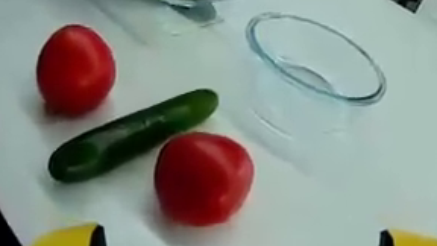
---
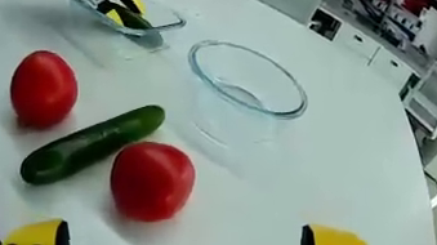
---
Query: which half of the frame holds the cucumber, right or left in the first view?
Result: left
